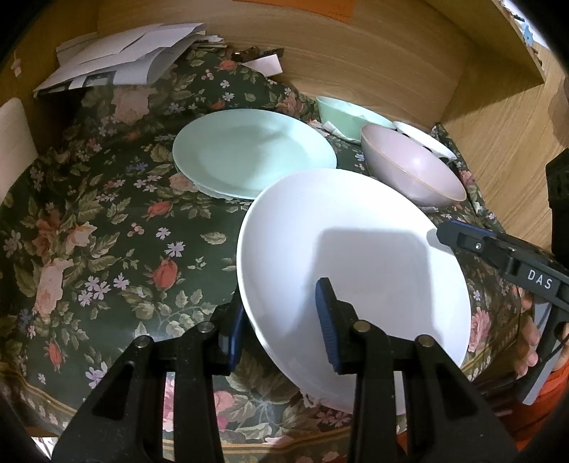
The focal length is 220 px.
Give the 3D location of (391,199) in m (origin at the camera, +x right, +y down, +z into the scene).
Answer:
(0.103, -0.028, 0.190)

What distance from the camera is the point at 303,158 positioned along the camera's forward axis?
250 mm

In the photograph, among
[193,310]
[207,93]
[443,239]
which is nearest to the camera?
[193,310]

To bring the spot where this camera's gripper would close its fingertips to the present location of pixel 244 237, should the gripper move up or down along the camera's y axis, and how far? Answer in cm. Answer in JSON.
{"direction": "up", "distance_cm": 3.0}

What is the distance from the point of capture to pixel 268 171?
223 mm

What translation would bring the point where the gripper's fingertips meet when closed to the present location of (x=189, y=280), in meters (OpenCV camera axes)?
(-0.062, -0.001, 0.000)

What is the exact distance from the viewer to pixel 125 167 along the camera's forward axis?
0.185m

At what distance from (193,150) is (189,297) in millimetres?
165

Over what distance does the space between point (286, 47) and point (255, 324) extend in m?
0.407

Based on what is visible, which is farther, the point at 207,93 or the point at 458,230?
the point at 207,93

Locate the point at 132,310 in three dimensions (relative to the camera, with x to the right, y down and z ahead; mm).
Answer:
(-96, 51, 106)

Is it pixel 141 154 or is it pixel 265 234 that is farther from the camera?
pixel 141 154

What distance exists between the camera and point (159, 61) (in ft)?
0.433

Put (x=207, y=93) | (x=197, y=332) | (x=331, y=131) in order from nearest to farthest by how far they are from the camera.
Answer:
(x=197, y=332) < (x=207, y=93) < (x=331, y=131)

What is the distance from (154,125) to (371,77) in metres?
0.401

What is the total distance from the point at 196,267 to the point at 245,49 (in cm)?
36.3

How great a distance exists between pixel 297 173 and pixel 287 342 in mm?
123

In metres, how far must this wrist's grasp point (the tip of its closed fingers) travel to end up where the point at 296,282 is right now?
0.008

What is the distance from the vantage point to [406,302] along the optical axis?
0.464 ft

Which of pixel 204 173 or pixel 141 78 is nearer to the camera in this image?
pixel 141 78

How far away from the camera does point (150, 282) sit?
12.2 cm

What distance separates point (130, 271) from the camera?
0.402 feet

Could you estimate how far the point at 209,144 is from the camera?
0.235 meters

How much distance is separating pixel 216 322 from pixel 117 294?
88mm

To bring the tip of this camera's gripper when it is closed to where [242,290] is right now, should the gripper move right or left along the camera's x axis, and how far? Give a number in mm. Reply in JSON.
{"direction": "left", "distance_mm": 20}

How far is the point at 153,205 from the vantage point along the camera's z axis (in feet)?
0.535

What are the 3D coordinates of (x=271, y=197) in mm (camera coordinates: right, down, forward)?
(-9, -22, 146)
